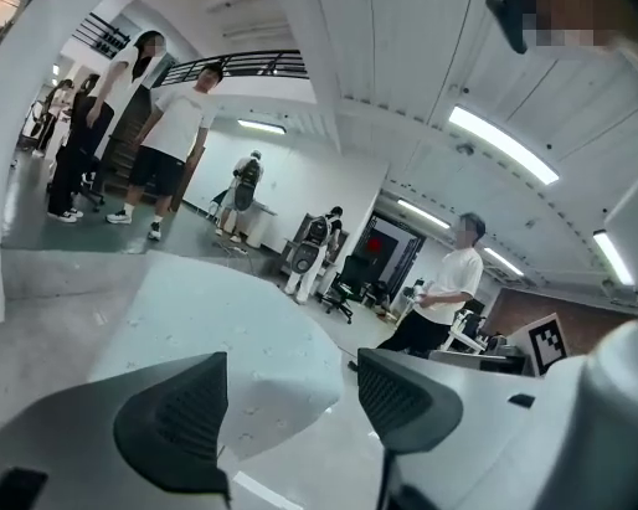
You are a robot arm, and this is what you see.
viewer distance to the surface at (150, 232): 131.8 centimetres
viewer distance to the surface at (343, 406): 115.8 centimetres
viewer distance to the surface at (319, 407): 32.1 centimetres
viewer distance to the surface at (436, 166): 277.8 centimetres
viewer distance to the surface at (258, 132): 392.2 centimetres
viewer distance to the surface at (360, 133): 295.0 centimetres
